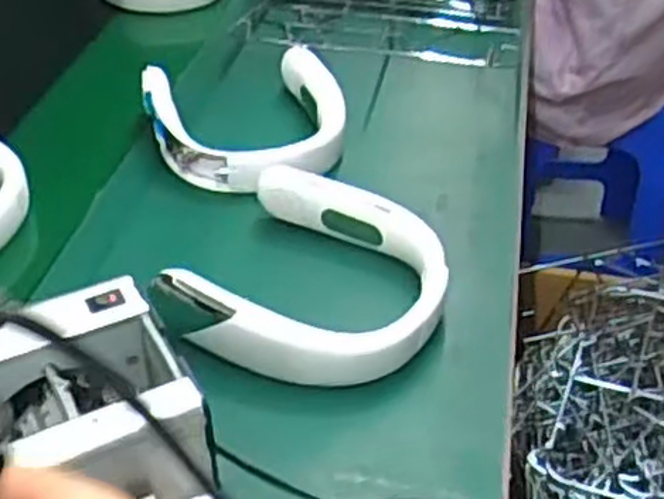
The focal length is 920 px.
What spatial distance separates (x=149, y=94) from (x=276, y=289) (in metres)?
0.26

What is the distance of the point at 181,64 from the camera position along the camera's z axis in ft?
3.67

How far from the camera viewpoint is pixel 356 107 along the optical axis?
1059 mm

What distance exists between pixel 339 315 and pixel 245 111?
0.31 meters

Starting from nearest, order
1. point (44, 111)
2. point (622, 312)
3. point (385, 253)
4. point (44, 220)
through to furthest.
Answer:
1. point (385, 253)
2. point (44, 220)
3. point (44, 111)
4. point (622, 312)

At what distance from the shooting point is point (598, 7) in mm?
1521

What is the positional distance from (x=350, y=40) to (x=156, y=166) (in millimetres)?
359

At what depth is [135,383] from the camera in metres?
0.55

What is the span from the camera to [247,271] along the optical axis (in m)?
0.86

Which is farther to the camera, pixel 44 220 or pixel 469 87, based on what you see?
pixel 469 87

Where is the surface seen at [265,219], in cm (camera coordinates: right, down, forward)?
(-6.2, -2.9, 86.0)

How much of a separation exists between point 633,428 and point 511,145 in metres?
0.45

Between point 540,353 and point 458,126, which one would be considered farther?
point 540,353

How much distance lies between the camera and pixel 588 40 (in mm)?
1550

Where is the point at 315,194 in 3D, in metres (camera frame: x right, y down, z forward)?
(-0.015, -0.049, 0.824)

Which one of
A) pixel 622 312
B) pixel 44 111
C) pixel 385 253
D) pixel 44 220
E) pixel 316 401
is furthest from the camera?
pixel 622 312

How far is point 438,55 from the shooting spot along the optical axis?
3.665 ft

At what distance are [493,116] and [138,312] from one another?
24.29 inches

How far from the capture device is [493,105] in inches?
41.73

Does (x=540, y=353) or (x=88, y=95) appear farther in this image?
(x=540, y=353)

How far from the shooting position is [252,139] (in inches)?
39.07

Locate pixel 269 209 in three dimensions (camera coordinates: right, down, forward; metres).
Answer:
(-0.058, -0.037, 0.848)

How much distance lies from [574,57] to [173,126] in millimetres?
905
